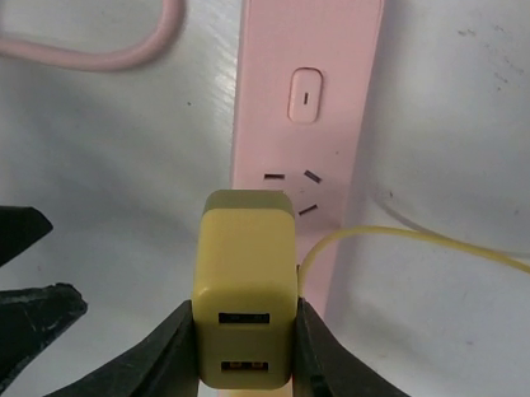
<question>Hey, is the yellow adapter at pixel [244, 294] more than 0.014 m away from the gripper's fingertips if you measure in a straight line?</question>
<answer>yep</answer>
<question>Which side of the gripper jaws is the pink power strip on in the image, right or left?</question>
<answer>right</answer>
<question>To reach the pink power strip, which vertical direction in the picture must the yellow adapter travel?</question>
<answer>up</answer>
